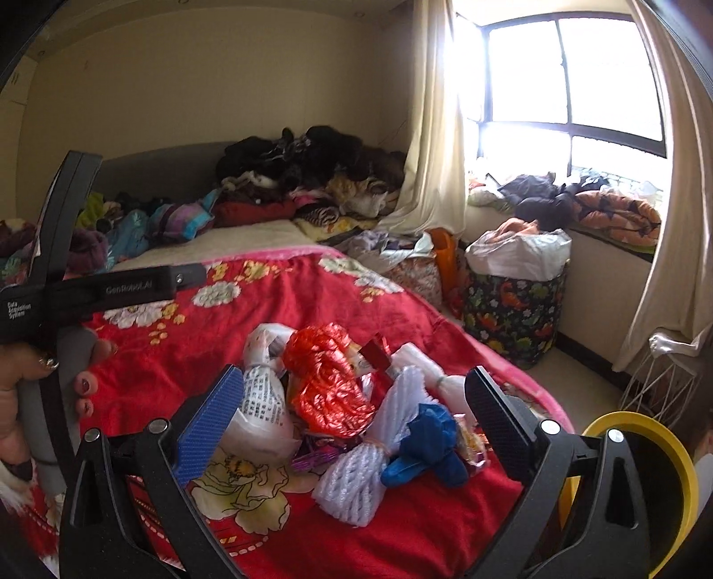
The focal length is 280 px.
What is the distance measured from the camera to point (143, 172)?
1.52m

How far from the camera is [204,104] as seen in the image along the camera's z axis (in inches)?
64.37

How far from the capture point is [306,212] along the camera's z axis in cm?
169.6

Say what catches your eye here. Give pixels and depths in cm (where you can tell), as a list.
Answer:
- yellow-rimmed bin (669, 450)
- cream curtain (432, 134): 150.3 cm
- white printed plastic bag (263, 397): 20.3 cm
- dinosaur-print basket (513, 307): 101.0 cm
- blue plastic bag (428, 450): 19.1 cm
- crumpled red plastic bag (328, 379): 22.9 cm

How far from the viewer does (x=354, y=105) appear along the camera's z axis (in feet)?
7.19

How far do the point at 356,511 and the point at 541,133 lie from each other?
249.5 centimetres

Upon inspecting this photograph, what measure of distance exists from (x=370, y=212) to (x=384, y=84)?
1.58m

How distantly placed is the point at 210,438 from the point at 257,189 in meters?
1.71

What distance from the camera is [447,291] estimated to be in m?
1.60

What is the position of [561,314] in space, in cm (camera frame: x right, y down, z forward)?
(109.9, 11.7, 115.0)

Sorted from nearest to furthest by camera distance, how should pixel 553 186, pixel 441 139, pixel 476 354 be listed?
pixel 476 354 < pixel 553 186 < pixel 441 139

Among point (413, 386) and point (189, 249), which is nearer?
point (413, 386)

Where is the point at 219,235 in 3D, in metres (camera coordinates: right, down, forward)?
(-0.662, -0.279, 1.205)

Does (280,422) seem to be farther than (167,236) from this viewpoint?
No

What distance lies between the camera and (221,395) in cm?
9.1

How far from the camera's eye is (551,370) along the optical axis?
3.407ft

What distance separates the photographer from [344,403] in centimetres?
21.0

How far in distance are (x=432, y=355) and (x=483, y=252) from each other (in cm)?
86.1
